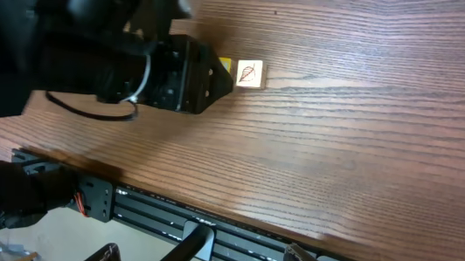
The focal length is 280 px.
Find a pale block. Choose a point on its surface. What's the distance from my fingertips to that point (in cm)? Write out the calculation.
Where the fingertips would meet: at (199, 259), depth ~ 9.5 cm
Pale block: at (250, 78), depth ~ 33.4 cm
Ahead = object depth - fingertip depth = 33.4 - 9.5 = 23.9 cm
Right of the fingertips ~ 5.9 cm
Down from the fingertips ~ -12.7 cm
Straight-line distance = sqrt(ahead**2 + right**2 + down**2) = sqrt(23.9**2 + 5.9**2 + (-12.7)**2) = 27.7 cm
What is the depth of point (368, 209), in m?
0.33
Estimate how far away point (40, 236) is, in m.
1.78
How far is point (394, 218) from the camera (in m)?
0.32
